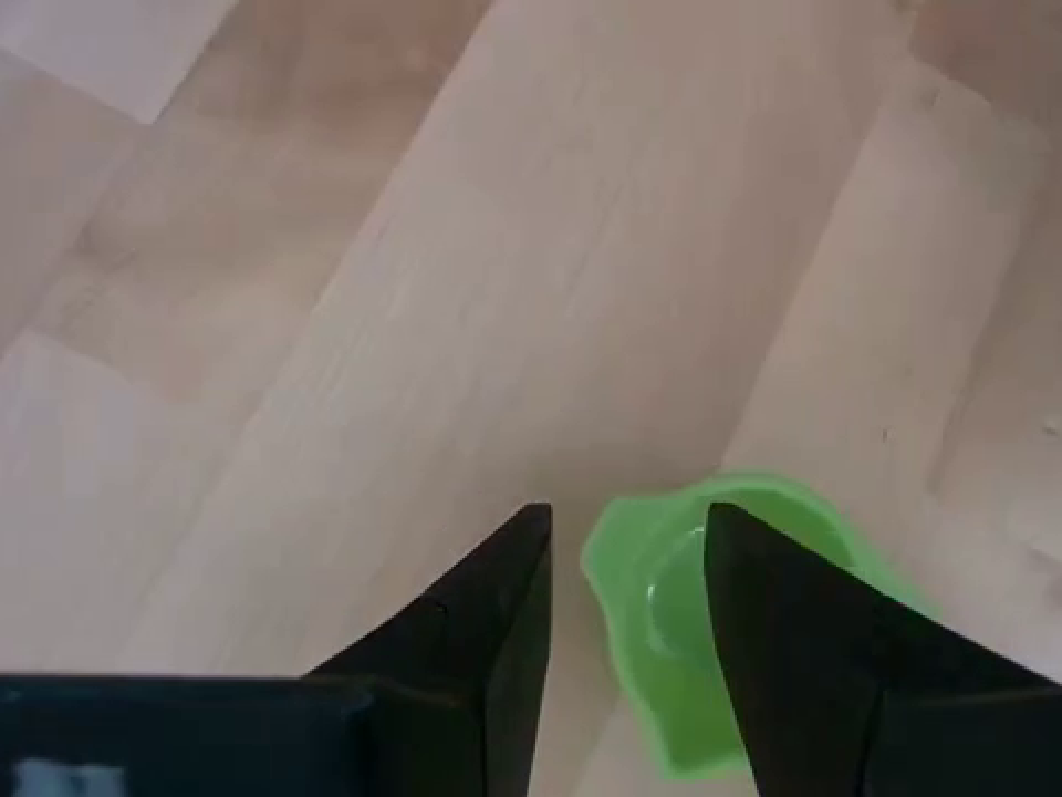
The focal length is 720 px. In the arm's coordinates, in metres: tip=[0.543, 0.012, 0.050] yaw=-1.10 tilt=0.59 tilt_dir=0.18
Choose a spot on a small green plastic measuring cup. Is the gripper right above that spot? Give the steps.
Small green plastic measuring cup: at (644, 550)
Going straight down, the gripper lands at: (586, 536)
Offset right in the picture ≈ 0.011 m
Offset up in the picture ≈ -0.002 m
Picture right, in the arm's axes = (cos(yaw), sin(yaw)) = (cos(-1.10), sin(-1.10)) = (0.454, -0.891)
Picture up, in the arm's axes = (-sin(yaw), cos(yaw)) = (0.891, 0.454)
Move = offset right * picture right + offset up * picture up = 0.011 * (0.454, -0.891) + (-0.002) * (0.891, 0.454) = (0.003, -0.011) m
Goal = tip + move = (0.543, 0.012) + (0.003, -0.011) = (0.546, 0.001) m
Length of the move = sqrt(0.003^2 + (-0.011)^2) = 0.011 m
Lined up (within 0.02 m)? 0.011 < 0.02, so yes
